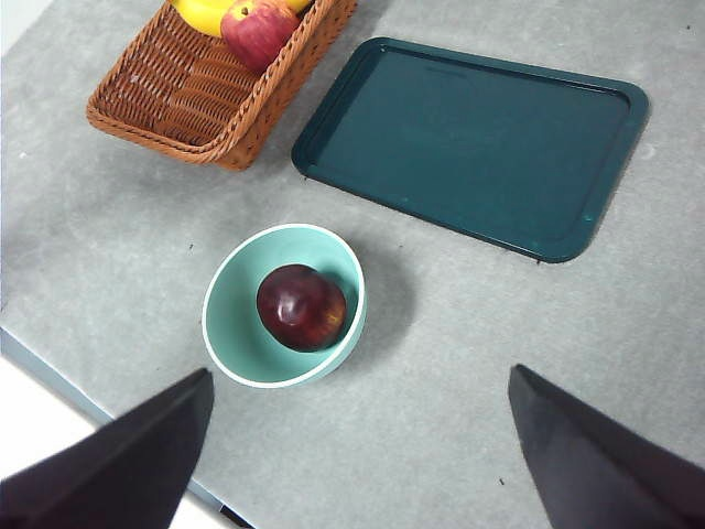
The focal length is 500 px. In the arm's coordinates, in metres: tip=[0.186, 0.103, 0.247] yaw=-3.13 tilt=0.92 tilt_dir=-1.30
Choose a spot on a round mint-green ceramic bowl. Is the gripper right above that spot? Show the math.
Round mint-green ceramic bowl: at (240, 346)
Spot straight below the gripper: (476, 479)
Offset right in the image ≈ -0.152 m
Offset up in the image ≈ 0.086 m
Image right, in the arm's axes = (cos(yaw), sin(yaw)) = (cos(-3.13), sin(-3.13)) = (-1.000, -0.012)
Image up, in the arm's axes = (-sin(yaw), cos(yaw)) = (0.012, -1.000)
Move = offset right · image right + offset up · image up = -0.152 · (-1.000, -0.012) + 0.086 · (0.012, -1.000) = (0.153, -0.084) m
Target = tip + move = (0.186, 0.103) + (0.153, -0.084) = (0.339, 0.019) m
Distance to move = √(0.153² + (-0.084)²) = 0.175 m
Lined up (within 0.02 m)? 0.175 ≥ 0.02, so no
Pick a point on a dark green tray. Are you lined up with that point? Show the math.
Dark green tray: at (505, 153)
Spot straight below the gripper: (476, 479)
Offset right in the image ≈ 0.049 m
Offset up in the image ≈ 0.237 m
Image right, in the arm's axes = (cos(yaw), sin(yaw)) = (cos(-3.13), sin(-3.13)) = (-1.000, -0.012)
Image up, in the arm's axes = (-sin(yaw), cos(yaw)) = (0.012, -1.000)
Move = offset right · image right + offset up · image up = 0.049 · (-1.000, -0.012) + 0.237 · (0.012, -1.000) = (-0.046, -0.238) m
Target = tip + move = (0.186, 0.103) + (-0.046, -0.238) = (0.140, -0.135) m
Distance to move = √((-0.046)² + (-0.238)²) = 0.242 m
Lined up (within 0.02 m)? 0.242 ≥ 0.02, so no
